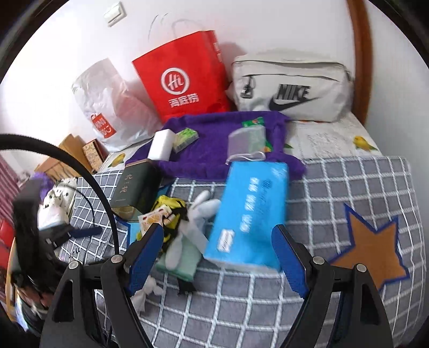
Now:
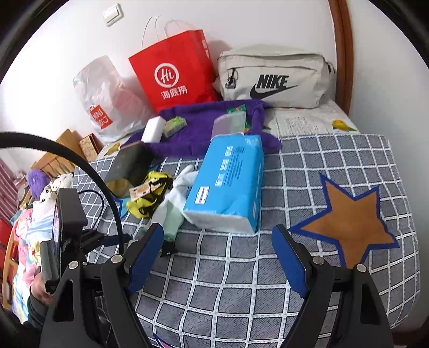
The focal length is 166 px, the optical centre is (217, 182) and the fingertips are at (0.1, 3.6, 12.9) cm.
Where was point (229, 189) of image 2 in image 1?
[257, 235]
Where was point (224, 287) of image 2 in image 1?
[246, 328]
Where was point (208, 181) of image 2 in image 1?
[232, 223]
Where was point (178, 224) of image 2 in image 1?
[195, 262]
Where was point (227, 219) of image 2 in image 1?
[253, 267]
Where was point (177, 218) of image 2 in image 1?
[195, 255]
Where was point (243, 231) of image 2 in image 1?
[266, 272]
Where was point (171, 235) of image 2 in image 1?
[189, 275]
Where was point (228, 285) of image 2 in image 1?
[250, 327]
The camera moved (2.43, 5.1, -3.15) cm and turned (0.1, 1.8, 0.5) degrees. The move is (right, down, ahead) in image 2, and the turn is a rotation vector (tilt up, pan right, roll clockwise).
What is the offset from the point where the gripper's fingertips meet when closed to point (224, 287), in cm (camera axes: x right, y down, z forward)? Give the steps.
In image 1: (246, 328)
Lens distortion: too large to triangulate
Estimated depth ≈ 17.6 cm
Right of the camera ≈ 0.8 cm
Down from the camera ≈ 13.1 cm
From the fingertips = (right, down, depth) - fingertips = (0.8, 13.1, 17.6) - (0.1, 3.6, 12.9) = (0.7, 9.5, 4.7) cm
Would the fingertips close on that exact spot? no
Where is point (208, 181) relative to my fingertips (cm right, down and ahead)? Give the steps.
In image 1: (232, 223)
Lens distortion: small
With the camera's turn undone = (232, 223) rotated by (-0.1, -1.8, -0.5) degrees = (227, 223)
Parallax in y = 223 - 181 = 42 px
Pixels from centre = 223 - 182 = 41 px
Depth = (focal length * move down - pixels from centre * move ahead) / parallax = (166 * 5.1 - 41 * (-3.15)) / 42 = (846.6 - (-129.15)) / 42 = 975.75 / 42 = 23.2 cm
Right of the camera = (x - centre x) * depth / focal length = (208 - 217) * 23.2 / 166 = -1.3 cm
Down from the camera = (y - centre y) * depth / focal length = (181 - 182) * 23.2 / 166 = -0.1 cm
From the fingertips = (right, down, depth) - fingertips = (-1.3, -0.1, 23.2) - (0.1, 3.6, 12.9) = (-1.4, -3.7, 10.3) cm
Would the fingertips close on that exact spot? no
